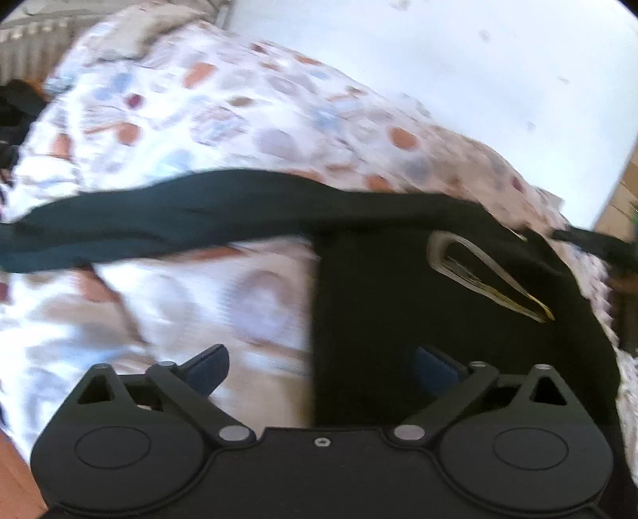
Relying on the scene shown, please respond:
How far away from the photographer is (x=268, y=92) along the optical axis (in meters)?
0.409

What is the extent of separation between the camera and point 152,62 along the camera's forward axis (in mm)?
406

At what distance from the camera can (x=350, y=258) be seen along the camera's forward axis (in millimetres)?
275

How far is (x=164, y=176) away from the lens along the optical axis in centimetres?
32.6

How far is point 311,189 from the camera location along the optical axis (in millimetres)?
336

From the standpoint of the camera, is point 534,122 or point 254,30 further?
point 254,30

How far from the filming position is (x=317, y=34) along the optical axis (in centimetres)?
113.2

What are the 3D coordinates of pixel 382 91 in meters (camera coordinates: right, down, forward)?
(0.286, -0.881, 1.219)

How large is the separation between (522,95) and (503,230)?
1157mm

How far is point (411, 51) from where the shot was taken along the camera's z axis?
1.058 m

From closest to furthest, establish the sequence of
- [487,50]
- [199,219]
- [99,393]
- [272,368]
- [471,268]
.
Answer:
[99,393], [272,368], [199,219], [471,268], [487,50]

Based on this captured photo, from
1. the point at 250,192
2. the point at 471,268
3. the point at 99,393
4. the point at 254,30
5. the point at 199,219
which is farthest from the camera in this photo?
the point at 254,30

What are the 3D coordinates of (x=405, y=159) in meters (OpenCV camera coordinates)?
(0.146, -0.207, 0.491)

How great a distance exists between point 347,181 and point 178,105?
0.300 meters

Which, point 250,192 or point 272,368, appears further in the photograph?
point 250,192

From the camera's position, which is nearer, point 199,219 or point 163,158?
point 199,219

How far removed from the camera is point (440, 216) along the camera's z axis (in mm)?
360

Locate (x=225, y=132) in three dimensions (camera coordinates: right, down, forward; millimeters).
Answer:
(-130, -191, 352)

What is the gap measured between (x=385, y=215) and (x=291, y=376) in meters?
0.213

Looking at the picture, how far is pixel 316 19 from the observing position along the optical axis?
3.547ft

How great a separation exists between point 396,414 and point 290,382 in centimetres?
7.8

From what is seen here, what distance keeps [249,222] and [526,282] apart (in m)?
0.382

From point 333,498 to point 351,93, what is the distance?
0.670 m
